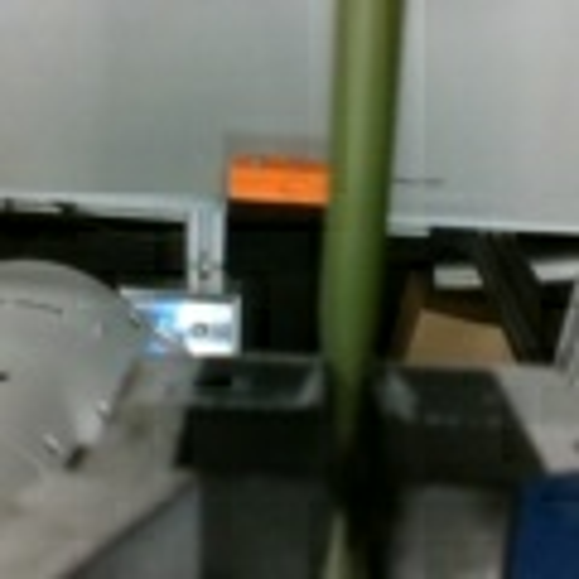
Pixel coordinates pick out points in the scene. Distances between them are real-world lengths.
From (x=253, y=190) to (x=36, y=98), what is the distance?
0.317 feet

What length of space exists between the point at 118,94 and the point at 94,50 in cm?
1.8

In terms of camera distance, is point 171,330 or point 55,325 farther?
point 171,330

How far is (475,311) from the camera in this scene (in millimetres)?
1201

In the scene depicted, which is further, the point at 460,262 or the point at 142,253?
the point at 460,262

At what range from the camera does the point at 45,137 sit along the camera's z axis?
0.31m

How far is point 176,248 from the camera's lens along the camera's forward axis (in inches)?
40.05

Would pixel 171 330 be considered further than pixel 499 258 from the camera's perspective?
No

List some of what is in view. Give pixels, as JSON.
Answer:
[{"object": "olive-green upright pole", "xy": [364, 180]}]

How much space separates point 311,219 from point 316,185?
0.01 meters

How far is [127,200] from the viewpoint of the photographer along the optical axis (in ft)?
1.08

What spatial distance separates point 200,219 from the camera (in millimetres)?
465

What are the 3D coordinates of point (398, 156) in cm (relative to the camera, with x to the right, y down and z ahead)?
(3.7, -6.7, 31.5)

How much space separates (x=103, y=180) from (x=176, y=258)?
710 millimetres

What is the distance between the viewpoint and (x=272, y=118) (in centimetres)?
30.9

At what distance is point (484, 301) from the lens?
1231 millimetres

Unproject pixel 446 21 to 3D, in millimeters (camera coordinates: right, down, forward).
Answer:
(52, -114, 290)

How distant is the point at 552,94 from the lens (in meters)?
0.30
